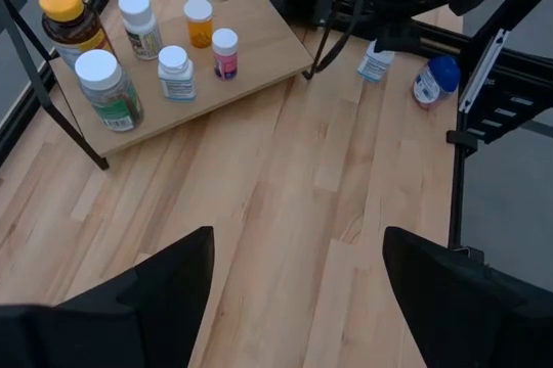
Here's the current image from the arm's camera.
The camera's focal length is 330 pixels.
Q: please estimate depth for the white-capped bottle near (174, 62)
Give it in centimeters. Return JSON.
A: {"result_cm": 46.1}
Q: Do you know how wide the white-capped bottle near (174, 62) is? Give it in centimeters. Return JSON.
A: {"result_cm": 4.8}
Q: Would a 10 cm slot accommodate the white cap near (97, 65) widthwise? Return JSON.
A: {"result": true}
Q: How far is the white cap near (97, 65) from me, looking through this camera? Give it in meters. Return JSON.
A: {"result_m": 0.407}
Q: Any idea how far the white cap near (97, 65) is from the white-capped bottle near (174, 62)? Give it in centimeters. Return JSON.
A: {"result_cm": 9.9}
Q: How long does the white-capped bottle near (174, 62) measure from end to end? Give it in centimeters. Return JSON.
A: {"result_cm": 8.4}
